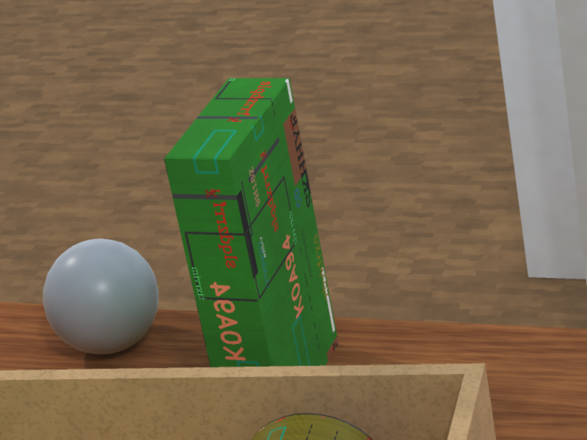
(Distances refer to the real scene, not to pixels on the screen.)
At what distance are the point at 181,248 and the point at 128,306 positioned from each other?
6.285ft

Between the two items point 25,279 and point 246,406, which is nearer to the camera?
point 246,406

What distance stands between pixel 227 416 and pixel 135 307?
156 millimetres

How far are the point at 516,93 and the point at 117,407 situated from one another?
1.711 meters

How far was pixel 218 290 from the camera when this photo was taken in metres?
1.031

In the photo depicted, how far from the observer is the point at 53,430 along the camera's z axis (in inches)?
40.54

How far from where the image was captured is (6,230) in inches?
125.82

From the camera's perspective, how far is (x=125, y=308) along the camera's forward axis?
3.721 feet

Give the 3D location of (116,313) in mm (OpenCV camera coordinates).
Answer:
(-100, 53, 1132)

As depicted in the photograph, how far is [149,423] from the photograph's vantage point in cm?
101.4

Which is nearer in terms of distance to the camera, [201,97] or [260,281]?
[260,281]

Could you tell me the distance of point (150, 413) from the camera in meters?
1.010

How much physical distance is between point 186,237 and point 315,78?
98.35 inches

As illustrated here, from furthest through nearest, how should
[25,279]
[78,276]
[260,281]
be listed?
[25,279], [78,276], [260,281]

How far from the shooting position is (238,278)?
1.023 meters

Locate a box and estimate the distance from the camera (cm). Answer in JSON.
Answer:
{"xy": [252, 229], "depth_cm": 101.7}

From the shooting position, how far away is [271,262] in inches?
41.03

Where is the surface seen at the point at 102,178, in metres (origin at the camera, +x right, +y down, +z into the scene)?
(-0.314, -0.068, 3.301)
